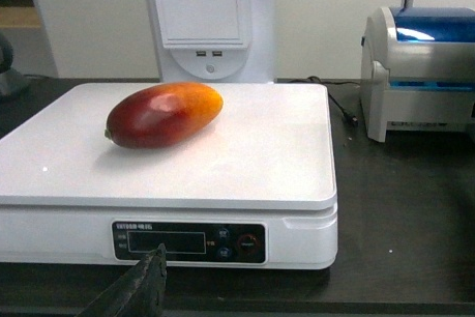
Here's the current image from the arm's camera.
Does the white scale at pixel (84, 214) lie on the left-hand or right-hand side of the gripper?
That's left.
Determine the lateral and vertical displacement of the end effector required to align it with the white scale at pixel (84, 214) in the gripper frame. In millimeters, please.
The gripper should go 190 mm to the left and 142 mm down.
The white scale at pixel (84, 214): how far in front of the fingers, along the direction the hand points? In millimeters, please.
That'd be 206 mm.
